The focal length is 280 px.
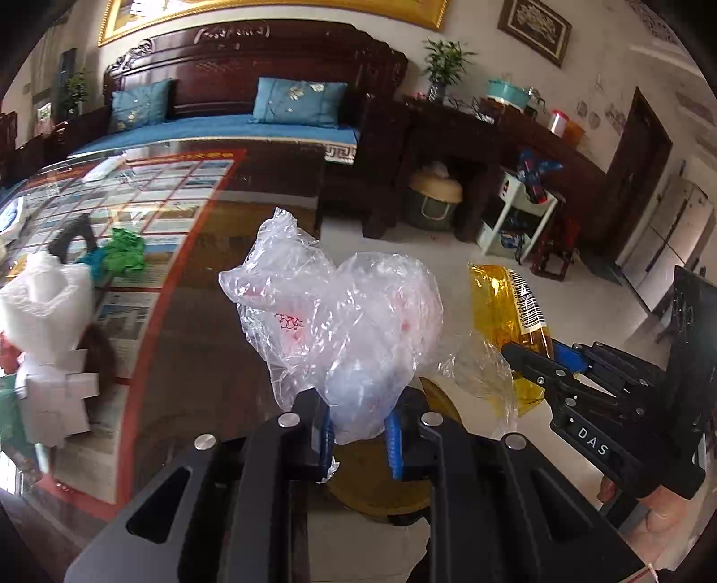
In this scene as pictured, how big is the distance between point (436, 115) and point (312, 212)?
1.105 meters

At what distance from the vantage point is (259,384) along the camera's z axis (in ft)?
0.619

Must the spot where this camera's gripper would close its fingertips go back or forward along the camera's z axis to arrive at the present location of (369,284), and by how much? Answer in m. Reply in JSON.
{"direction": "back", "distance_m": 0.031}

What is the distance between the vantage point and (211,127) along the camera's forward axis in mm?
1041

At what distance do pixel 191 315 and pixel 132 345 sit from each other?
6.5 cm

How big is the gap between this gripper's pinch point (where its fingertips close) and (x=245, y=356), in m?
0.116

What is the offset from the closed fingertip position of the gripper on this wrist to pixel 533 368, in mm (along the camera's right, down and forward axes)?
(102, 6, 5)

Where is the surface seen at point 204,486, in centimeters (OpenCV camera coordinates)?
(-3.7, 4.4, 4.7)

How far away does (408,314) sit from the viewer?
96 millimetres

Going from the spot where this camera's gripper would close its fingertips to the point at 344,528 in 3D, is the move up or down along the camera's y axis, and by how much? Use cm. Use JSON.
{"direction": "down", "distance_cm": 50.7}

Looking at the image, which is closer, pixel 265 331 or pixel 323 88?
pixel 265 331

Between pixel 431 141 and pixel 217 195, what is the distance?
113.5 cm

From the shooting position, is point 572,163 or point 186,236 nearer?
point 186,236

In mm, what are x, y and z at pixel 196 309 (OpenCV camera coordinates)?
(-149, 9, 220)

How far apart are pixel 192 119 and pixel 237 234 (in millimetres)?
1600

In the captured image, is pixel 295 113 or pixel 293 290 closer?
pixel 293 290

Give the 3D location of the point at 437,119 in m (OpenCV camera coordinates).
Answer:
(0.368, -0.864, 1.078)

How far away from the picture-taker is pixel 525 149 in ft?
4.016

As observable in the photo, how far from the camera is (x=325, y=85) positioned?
1.185 meters

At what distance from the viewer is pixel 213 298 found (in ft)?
0.769

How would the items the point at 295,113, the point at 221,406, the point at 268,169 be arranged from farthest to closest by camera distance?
the point at 295,113, the point at 268,169, the point at 221,406

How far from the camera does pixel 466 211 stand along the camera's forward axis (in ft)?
4.895

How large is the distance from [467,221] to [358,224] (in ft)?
2.128

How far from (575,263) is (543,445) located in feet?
6.812

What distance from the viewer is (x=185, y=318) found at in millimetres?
210

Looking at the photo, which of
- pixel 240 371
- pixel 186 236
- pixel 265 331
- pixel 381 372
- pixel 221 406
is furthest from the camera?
pixel 186 236

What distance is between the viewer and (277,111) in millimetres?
1182
